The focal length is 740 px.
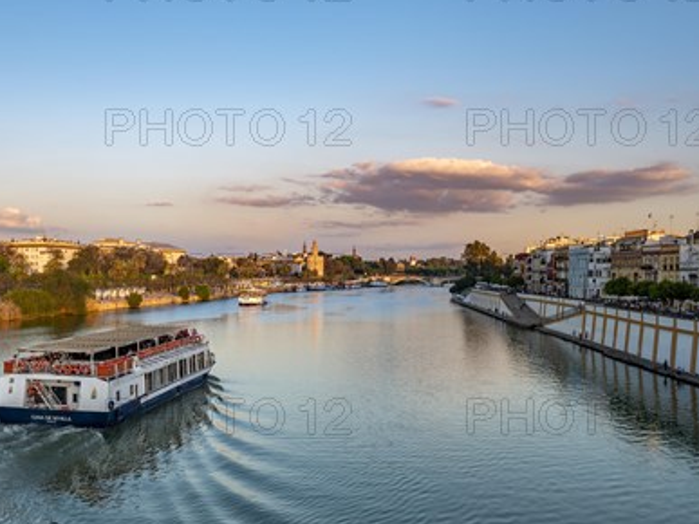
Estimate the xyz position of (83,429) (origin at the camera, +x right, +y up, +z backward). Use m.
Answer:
(-10.19, -6.43, -27.39)

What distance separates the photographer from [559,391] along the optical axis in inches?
1656

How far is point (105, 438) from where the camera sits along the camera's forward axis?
27.1m

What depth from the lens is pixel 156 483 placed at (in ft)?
73.1

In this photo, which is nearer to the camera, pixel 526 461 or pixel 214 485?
pixel 214 485

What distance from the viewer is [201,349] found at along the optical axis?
4055cm

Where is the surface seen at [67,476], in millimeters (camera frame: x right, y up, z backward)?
(-8829, -6724, -22305)

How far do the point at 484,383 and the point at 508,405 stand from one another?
691 cm

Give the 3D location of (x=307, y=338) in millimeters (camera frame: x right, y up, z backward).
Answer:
(-4067, -7451, -71059)

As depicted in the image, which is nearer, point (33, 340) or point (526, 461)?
point (526, 461)

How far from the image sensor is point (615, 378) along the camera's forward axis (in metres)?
46.5

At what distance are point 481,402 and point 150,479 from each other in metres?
20.1

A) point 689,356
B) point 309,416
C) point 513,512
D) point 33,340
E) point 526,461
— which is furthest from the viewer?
point 33,340

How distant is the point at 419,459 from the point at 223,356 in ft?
100

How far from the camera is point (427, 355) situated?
58.4m

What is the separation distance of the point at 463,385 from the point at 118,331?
65.0ft

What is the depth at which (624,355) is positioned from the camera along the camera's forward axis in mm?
54034

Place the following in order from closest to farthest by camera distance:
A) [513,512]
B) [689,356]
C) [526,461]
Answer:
[513,512] → [526,461] → [689,356]

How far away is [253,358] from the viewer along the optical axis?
5386 centimetres

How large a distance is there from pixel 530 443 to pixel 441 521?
33.0 ft

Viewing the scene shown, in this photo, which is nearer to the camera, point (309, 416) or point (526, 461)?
point (526, 461)

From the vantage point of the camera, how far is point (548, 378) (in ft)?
154

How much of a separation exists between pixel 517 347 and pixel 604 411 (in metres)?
28.3
